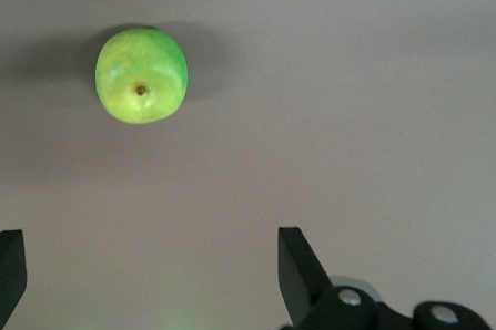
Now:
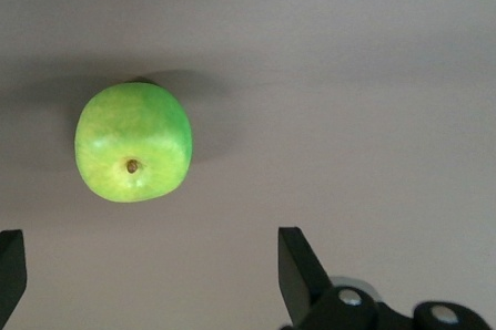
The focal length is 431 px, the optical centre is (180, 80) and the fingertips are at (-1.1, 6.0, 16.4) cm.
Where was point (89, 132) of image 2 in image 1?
[107, 62]
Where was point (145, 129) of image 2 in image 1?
[151, 59]
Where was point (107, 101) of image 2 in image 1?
[121, 39]
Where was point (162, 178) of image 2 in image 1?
[164, 100]
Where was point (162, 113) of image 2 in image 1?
[164, 48]
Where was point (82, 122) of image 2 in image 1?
[102, 55]
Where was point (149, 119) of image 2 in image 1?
[154, 51]
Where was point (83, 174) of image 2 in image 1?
[102, 97]
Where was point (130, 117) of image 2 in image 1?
[139, 50]
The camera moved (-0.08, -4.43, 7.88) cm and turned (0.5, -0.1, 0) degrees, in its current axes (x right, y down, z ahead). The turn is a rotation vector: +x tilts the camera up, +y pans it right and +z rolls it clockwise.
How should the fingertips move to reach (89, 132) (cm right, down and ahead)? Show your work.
Match in image 1: (107, 62)
Lens distortion: small
With the camera's turn undone = (107, 62) rotated by (-0.5, 0.1, 0) degrees = (108, 66)
Parallax in y = 66 − 132 = -66 px
Pixels from centre = 66 − 80 = -14 px
Depth = (focal length × move down − pixels from centre × move ahead) ÷ parallax = (431 × (-4.43) − (-14) × 7.88) ÷ (-66) = (-1909.33 − (-110.32)) ÷ (-66) = -1799.01 ÷ (-66) = 27.3 cm
Right of the camera = (x − centre x) × depth ÷ focal length = (89 − 180) × 27.3 ÷ 431 = -5.8 cm
Down from the camera = (y − centre y) × depth ÷ focal length = (132 − 80) × 27.3 ÷ 431 = 3.3 cm
From the fingertips = (right, down, depth) − fingertips = (-5.8, 3.3, 27.3) − (-1.1, 6.0, 16.4) = (-4.7, -2.7, 10.9) cm
If I closed now, would that point be between the fingertips? no
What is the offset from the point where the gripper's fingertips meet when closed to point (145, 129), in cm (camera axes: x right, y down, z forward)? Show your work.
Match in image 1: (151, 59)
Lens distortion: small
With the camera's turn undone = (151, 59) rotated by (-0.5, 0.1, 0) degrees = (152, 63)
Parallax in y = 63 − 129 = -66 px
Pixels from centre = 63 − 80 = -17 px
Depth = (focal length × move down − pixels from centre × move ahead) ÷ parallax = (431 × (-4.43) − (-17) × 7.88) ÷ (-66) = (-1909.33 − (-133.96)) ÷ (-66) = -1775.37 ÷ (-66) = 26.9 cm
Right of the camera = (x − centre x) × depth ÷ focal length = (145 − 180) × 26.9 ÷ 431 = -2.2 cm
Down from the camera = (y − centre y) × depth ÷ focal length = (129 − 80) × 26.9 ÷ 431 = 3.1 cm
From the fingertips = (right, down, depth) − fingertips = (-2.2, 3.1, 26.9) − (-1.1, 6.0, 16.4) = (-1.1, -2.9, 10.5) cm
If I closed now, would that point be between the fingertips? no
